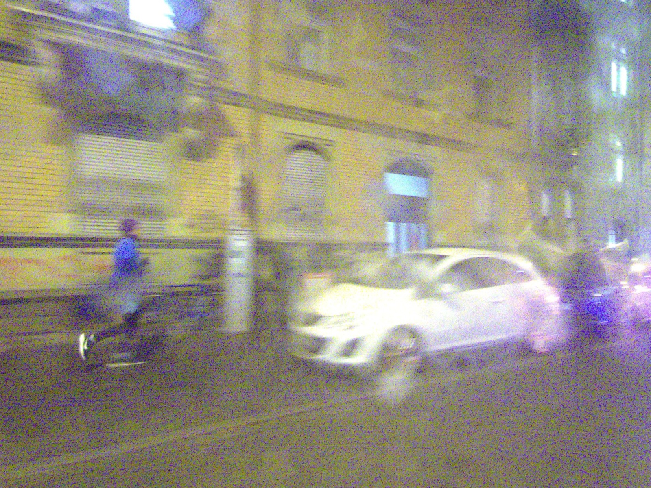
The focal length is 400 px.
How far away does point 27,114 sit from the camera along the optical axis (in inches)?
237

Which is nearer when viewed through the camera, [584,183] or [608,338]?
[608,338]

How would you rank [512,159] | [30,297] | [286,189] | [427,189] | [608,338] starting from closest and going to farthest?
[30,297] < [608,338] < [286,189] < [427,189] < [512,159]

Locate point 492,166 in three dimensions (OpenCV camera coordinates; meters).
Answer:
(4.76, -2.12, 11.28)

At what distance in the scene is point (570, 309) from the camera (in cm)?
712

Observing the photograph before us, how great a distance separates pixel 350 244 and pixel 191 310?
11.8 feet

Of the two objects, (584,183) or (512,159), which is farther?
(584,183)

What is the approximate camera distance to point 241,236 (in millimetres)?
6945

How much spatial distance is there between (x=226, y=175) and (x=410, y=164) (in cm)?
475

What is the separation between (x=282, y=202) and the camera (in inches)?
328

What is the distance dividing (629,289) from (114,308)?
8.36m

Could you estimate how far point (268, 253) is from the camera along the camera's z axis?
781cm

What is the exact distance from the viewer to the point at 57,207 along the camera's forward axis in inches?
244

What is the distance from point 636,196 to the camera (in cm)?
1521

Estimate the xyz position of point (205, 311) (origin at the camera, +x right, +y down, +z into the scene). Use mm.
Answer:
(-2043, 1108, 6904)

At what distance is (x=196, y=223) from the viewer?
23.6 feet

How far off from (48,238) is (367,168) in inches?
241

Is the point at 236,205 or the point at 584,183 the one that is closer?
the point at 236,205

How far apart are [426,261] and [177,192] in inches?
176

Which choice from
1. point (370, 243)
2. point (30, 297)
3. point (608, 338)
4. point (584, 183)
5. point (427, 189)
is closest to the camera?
point (30, 297)

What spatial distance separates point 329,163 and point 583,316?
18.5ft

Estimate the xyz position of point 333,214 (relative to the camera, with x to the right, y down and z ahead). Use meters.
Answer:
(0.19, -0.63, 8.71)

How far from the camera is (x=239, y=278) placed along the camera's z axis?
6.90m
